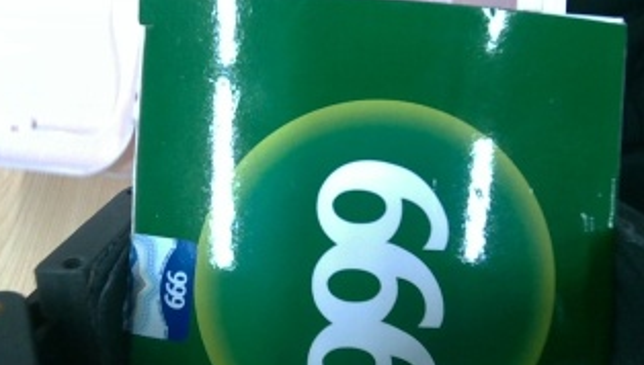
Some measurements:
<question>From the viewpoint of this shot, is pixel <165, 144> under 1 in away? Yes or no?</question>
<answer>no</answer>
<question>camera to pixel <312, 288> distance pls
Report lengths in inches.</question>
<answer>around 2.8 in</answer>
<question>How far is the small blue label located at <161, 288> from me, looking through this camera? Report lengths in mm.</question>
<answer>around 71 mm</answer>
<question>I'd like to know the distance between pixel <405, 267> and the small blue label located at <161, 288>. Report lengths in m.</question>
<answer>around 0.039 m</answer>
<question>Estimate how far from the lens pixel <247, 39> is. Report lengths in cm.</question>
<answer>around 7.0 cm</answer>
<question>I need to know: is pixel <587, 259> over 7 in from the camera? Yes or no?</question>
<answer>no</answer>
